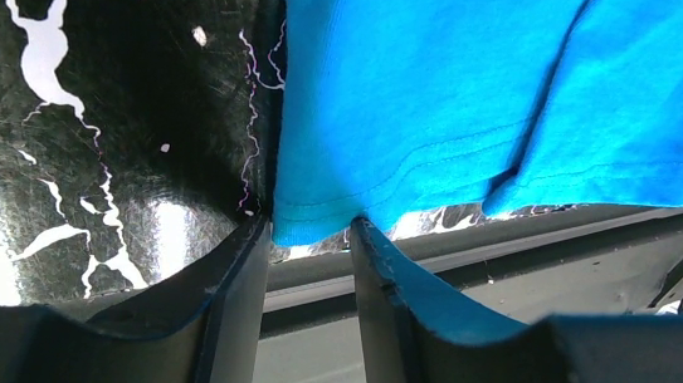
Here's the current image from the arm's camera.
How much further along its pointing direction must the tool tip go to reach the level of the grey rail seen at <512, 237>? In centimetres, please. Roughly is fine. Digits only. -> 4
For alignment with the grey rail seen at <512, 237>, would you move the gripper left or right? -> right
